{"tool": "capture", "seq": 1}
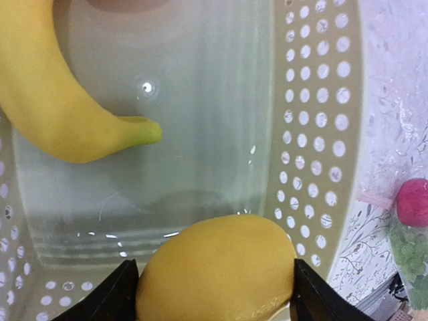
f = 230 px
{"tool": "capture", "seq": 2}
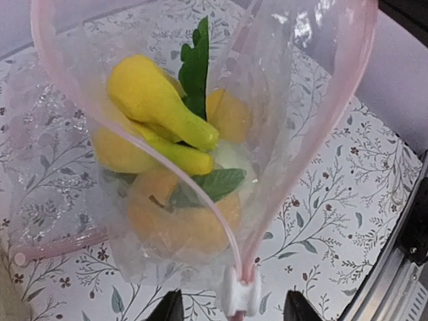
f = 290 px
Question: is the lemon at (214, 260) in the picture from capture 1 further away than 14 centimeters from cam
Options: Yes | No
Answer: No

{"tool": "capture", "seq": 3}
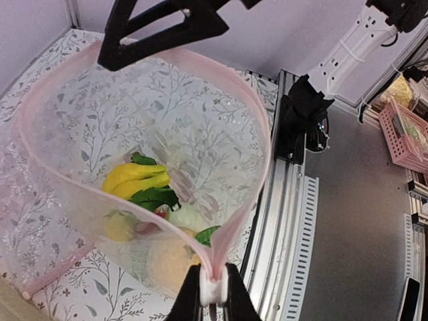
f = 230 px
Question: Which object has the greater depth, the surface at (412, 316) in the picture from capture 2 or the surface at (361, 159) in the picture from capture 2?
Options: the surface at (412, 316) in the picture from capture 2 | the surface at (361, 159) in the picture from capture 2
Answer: the surface at (361, 159) in the picture from capture 2

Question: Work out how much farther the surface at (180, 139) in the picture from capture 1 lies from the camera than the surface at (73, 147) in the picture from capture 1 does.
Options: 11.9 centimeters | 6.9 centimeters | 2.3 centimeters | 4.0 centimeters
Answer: 6.9 centimeters

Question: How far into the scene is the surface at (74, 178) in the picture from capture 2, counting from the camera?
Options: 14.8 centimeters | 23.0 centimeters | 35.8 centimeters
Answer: 35.8 centimeters

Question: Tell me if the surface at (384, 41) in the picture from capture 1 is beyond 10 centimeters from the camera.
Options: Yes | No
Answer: Yes

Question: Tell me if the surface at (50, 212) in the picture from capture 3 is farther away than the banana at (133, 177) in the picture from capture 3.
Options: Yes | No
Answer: Yes

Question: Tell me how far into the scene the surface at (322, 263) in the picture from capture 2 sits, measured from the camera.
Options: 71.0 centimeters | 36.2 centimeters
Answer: 36.2 centimeters

